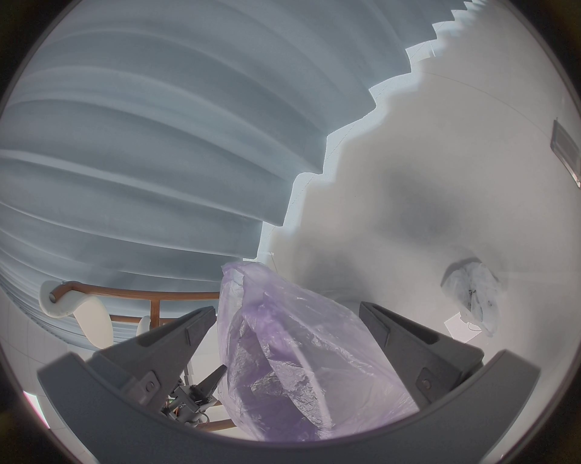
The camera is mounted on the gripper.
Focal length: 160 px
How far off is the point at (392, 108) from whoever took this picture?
~29.1cm
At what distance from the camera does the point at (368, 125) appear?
~34.8cm
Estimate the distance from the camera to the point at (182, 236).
~42.6cm
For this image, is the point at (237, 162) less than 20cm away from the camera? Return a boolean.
False
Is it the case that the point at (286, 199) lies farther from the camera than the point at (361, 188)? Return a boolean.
True
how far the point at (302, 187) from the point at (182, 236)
~42.0cm
